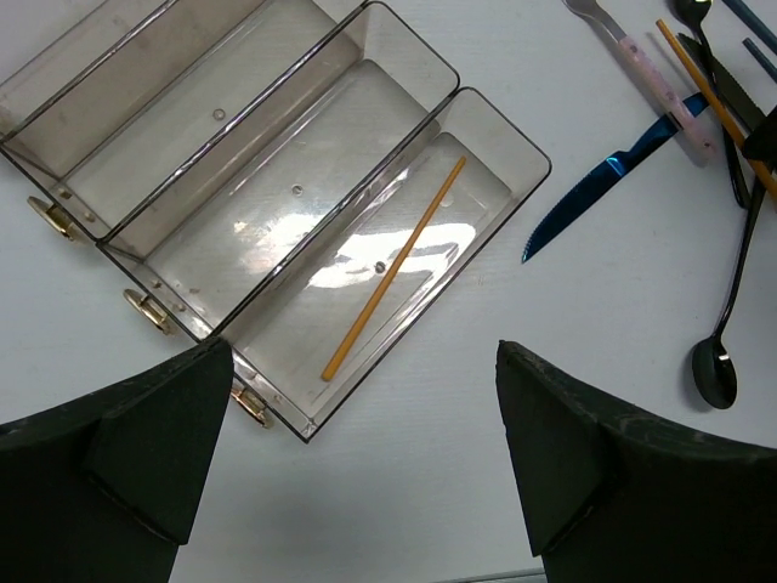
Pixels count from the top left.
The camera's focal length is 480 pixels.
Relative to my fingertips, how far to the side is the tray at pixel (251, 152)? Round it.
9cm to the left

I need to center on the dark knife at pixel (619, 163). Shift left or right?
right

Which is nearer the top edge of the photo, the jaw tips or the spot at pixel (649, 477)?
the jaw tips

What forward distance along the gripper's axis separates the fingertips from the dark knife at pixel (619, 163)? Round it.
about 23cm

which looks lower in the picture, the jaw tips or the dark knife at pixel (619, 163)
the jaw tips

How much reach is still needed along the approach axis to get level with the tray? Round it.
about 21cm

